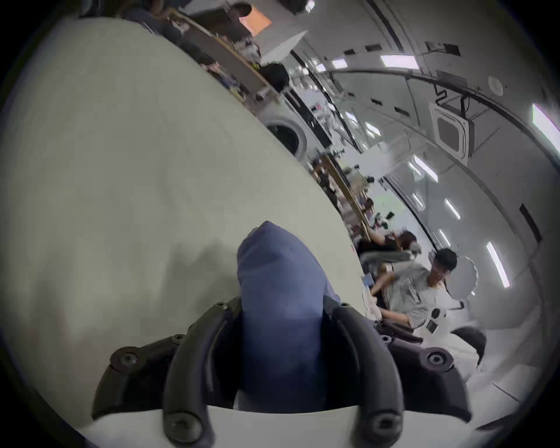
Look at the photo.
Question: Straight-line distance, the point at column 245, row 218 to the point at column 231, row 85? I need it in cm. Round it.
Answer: 178cm

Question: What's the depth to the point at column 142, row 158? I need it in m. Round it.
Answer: 0.13m

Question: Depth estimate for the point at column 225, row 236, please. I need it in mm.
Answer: 196mm

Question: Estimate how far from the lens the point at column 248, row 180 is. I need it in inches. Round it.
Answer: 12in

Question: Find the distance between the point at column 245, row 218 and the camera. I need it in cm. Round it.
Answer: 25cm

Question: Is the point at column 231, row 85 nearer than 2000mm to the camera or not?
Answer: Yes

